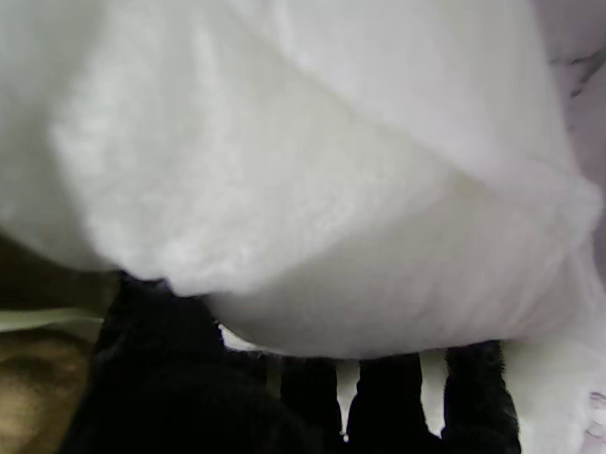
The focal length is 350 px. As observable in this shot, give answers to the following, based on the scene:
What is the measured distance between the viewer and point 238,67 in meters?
0.077

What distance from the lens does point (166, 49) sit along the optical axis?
2.95 inches

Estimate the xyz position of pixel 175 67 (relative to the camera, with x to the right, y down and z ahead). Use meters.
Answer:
(-0.027, -0.034, 0.075)

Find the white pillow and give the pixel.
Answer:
(309, 190)

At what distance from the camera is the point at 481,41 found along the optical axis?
0.084 meters

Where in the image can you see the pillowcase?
(322,219)

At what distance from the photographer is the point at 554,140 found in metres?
0.093

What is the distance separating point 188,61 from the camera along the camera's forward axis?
0.075 meters

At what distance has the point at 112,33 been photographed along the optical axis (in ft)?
0.243

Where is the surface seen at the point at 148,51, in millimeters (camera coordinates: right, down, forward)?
(-32, -37, 75)

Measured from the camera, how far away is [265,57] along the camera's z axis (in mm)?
78

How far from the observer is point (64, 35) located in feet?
0.244
